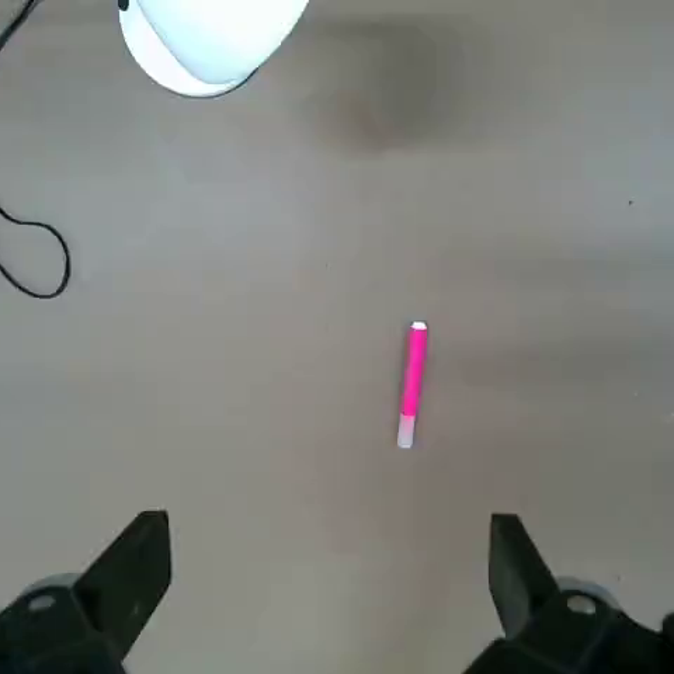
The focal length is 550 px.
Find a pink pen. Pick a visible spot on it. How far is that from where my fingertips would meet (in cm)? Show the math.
Where the fingertips would meet: at (333, 521), depth: about 15.6 cm
Pink pen: at (417, 347), depth: about 54.8 cm
Ahead = object depth - fingertip depth = 54.8 - 15.6 = 39.2 cm
Right of the fingertips: about 6.4 cm
Down from the fingertips: about -4.8 cm
Total distance = sqrt(ahead^2 + right^2 + down^2) = sqrt(39.2^2 + 6.4^2 + (-4.8)^2) = 40.0 cm
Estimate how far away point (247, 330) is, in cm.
55.9
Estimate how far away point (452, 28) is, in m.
0.494
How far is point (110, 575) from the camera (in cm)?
10.9
